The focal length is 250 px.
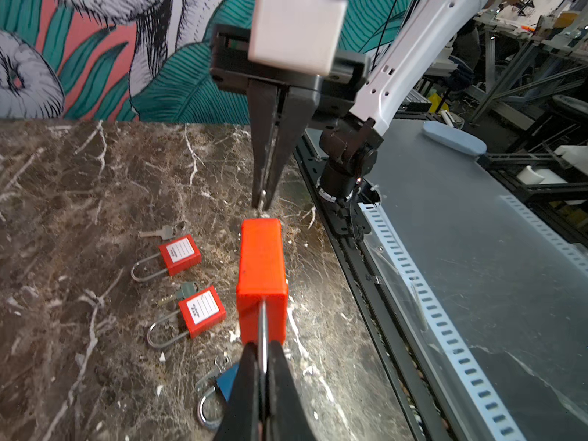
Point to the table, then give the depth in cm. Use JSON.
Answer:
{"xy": [32, 191], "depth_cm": 33.8}

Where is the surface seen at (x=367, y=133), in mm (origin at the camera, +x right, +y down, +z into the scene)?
(104, -119, 373)

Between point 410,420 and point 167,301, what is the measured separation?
0.304 metres

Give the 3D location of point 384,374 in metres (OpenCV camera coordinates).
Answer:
(0.106, 0.172, 0.318)

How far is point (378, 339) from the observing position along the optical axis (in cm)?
34.3

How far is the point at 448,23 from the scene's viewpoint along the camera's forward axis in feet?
1.109

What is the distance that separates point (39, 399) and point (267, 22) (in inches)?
13.74

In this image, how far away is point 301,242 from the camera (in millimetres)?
410

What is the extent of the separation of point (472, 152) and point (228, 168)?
0.645 meters

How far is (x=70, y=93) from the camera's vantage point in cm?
48.6

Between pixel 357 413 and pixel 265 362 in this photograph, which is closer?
pixel 265 362

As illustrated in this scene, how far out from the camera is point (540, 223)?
0.597 meters

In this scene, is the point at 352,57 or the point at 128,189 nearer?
the point at 352,57

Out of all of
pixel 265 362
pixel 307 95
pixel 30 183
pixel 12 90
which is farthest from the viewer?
pixel 12 90

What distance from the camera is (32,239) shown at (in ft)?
0.972

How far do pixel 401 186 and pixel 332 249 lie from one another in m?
0.255

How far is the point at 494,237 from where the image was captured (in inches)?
20.83

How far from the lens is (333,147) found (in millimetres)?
400
